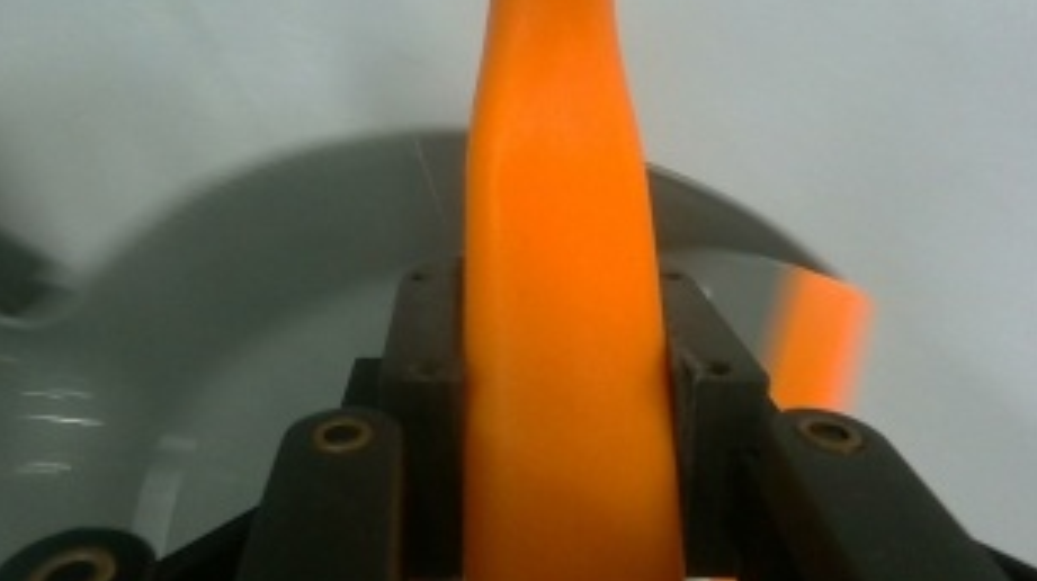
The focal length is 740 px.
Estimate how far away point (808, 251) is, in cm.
16.1
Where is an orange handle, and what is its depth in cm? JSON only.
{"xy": [572, 511], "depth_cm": 7.5}
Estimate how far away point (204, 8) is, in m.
0.234
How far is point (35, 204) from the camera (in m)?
0.217
